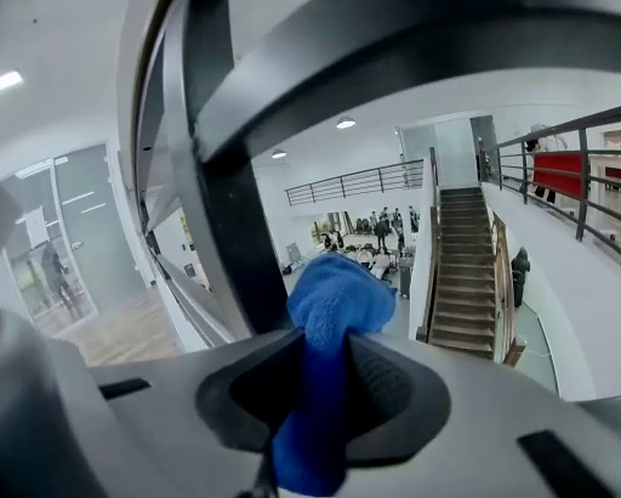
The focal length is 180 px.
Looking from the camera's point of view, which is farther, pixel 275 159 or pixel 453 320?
pixel 275 159

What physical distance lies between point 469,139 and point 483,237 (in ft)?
13.37

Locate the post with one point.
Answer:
(229, 211)

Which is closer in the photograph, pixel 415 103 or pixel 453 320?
pixel 453 320

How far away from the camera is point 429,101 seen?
351.1cm

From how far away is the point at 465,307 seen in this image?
9.020ft

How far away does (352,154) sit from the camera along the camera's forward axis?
19.720 ft

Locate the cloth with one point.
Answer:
(323,346)

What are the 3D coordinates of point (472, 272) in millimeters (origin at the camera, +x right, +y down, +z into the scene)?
(3305, 539, 2956)

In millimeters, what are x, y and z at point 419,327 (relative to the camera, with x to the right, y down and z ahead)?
(1559, 1167, 2309)

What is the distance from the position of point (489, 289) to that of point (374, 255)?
3.67m

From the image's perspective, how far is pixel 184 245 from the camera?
5.49 metres

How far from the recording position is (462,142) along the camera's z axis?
452.0 centimetres

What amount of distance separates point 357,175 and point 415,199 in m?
2.22

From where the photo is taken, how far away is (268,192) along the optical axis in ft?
25.50

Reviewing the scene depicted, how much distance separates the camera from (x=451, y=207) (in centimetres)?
392.4

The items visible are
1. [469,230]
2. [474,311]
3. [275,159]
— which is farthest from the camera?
[275,159]

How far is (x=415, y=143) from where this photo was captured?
5.59m

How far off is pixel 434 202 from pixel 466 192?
4.084 ft
